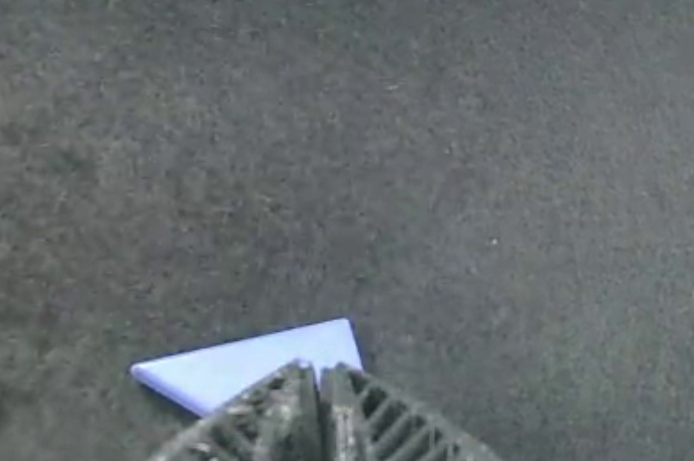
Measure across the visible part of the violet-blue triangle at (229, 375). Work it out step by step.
Actual size ≈ 4.4 cm
Opposite edges: (153, 392), (356, 347)
Size in pixels = sqrt((356 - 153)^2 + (392 - 347)^2) = 208 px
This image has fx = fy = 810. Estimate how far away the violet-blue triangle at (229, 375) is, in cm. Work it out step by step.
Distance from the camera = focal length * actual size / size in pixels = 810 * 4.4 / 208 = 17.1 cm
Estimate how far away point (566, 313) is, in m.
0.206
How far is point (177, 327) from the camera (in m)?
0.183
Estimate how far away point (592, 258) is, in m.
0.214
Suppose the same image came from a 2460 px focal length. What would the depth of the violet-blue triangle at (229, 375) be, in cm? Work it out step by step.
Distance from the camera = focal length * actual size / size in pixels = 2460 * 4.4 / 208 = 52.0 cm
